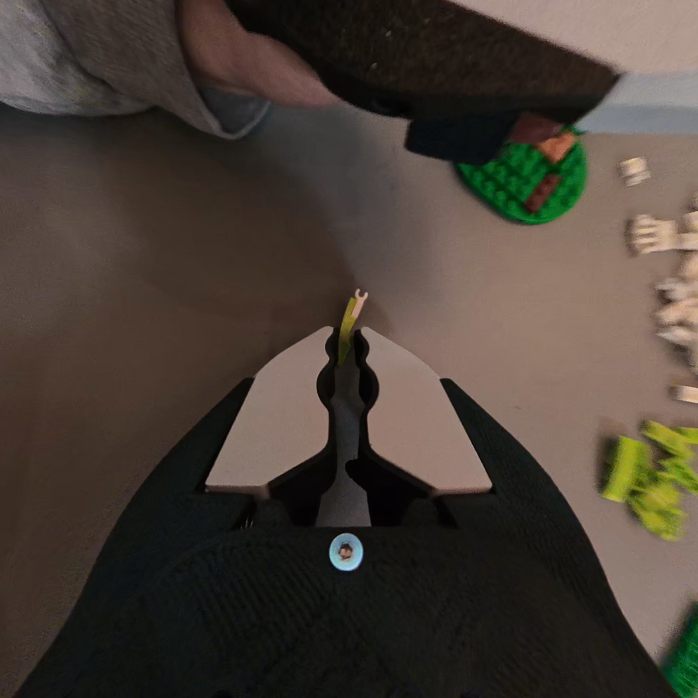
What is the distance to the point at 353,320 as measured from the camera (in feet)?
0.456

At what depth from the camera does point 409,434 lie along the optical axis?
0.076 meters

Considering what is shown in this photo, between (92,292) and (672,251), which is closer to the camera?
(92,292)

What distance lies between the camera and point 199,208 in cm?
15.0

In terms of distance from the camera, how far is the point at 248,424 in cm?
7.9

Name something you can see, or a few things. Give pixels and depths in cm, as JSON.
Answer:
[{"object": "counter", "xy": [151, 302], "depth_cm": 14.4}]

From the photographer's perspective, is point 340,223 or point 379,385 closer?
point 379,385

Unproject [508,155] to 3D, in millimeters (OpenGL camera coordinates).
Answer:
(83, 100, -152)

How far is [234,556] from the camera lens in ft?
0.162

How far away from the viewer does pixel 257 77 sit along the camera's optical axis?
9.1 cm

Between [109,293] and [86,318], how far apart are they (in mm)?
16

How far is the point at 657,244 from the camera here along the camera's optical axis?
0.533ft

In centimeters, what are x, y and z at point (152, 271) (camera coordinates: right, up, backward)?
(-9.8, 3.9, -14.6)

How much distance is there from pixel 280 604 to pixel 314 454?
30 millimetres

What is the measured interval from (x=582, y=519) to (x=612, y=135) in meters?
0.216

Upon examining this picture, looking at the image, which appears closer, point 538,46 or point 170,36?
point 538,46

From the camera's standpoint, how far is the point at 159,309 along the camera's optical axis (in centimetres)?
14.4

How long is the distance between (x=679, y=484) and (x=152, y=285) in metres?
0.294
